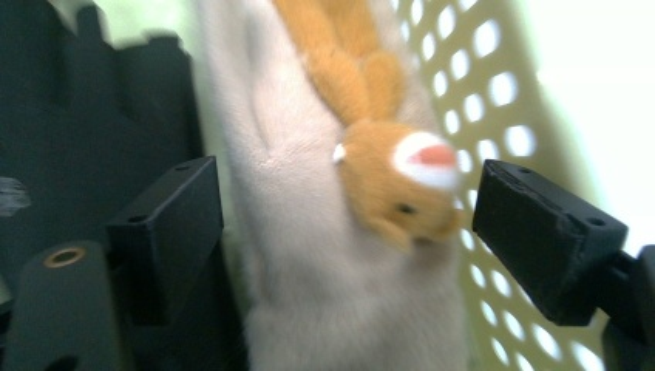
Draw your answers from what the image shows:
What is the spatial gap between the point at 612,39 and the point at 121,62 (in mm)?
251

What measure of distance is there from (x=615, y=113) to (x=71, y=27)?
0.28m

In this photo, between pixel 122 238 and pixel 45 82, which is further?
pixel 45 82

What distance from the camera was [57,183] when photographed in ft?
0.50

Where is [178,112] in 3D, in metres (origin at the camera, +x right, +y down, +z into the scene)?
(-0.072, -0.036, 0.161)

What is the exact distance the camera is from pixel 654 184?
0.548ft

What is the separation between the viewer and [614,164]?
0.17 meters

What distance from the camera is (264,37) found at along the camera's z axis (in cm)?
14.2

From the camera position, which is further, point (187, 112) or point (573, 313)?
point (187, 112)

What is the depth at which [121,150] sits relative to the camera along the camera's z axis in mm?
158

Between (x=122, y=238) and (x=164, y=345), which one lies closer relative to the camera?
(x=122, y=238)

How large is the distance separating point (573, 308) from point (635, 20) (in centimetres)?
18.8

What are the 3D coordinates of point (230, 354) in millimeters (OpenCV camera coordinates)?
(-44, 77, 153)

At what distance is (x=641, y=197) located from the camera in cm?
16.7

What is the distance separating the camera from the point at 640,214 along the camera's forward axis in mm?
166

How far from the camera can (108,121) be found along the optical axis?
159 mm
